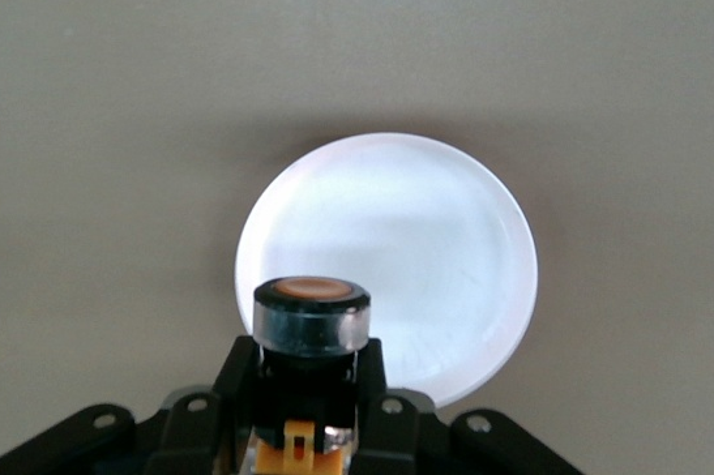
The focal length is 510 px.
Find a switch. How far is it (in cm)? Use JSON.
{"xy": [308, 320], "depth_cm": 13.3}
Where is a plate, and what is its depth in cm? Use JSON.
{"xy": [432, 249], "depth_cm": 31.9}
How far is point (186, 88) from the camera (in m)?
0.308
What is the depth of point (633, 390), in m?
0.339
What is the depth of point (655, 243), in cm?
31.5
